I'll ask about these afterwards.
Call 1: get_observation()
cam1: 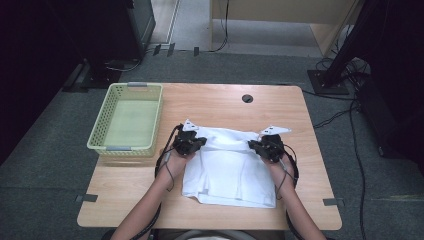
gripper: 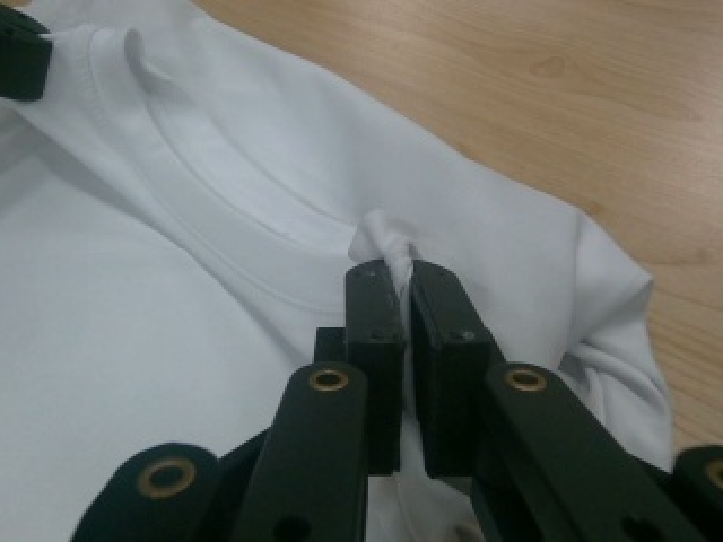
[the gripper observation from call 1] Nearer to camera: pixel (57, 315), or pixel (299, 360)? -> Pixel (299, 360)
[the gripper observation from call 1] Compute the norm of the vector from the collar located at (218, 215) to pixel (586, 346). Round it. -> 12 cm
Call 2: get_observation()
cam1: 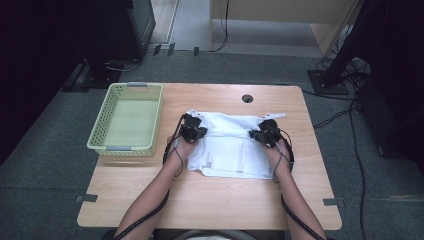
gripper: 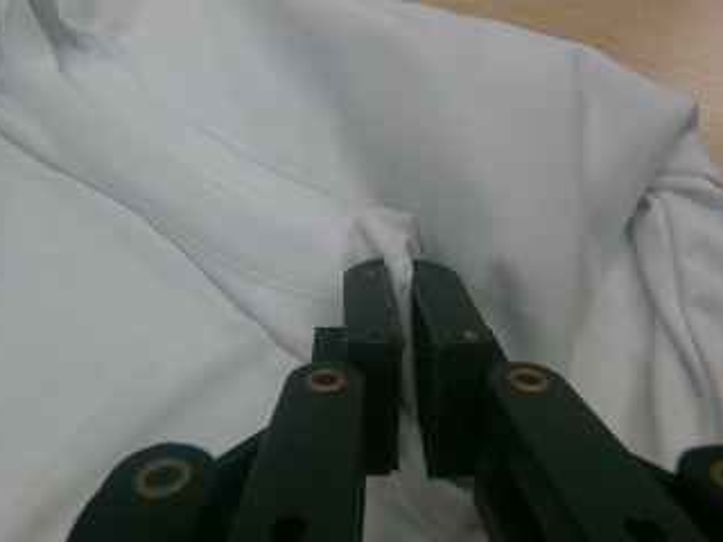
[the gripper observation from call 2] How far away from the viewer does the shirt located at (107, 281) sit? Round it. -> 11 cm
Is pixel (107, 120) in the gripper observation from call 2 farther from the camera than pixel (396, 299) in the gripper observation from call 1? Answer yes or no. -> Yes
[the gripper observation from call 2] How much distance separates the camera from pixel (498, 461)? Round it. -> 7 cm
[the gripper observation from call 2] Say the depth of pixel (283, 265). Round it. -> 10 cm
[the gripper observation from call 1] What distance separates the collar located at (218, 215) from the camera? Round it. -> 17 cm
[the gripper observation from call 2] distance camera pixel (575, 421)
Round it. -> 6 cm
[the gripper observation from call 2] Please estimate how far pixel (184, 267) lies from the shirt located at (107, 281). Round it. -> 2 cm
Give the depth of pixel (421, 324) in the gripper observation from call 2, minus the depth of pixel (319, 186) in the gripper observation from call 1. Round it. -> -9 cm
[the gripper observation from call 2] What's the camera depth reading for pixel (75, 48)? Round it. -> 17 cm
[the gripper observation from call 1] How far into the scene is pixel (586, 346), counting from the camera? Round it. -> 11 cm
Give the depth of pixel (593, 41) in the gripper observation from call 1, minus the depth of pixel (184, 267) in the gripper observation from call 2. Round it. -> 9 cm
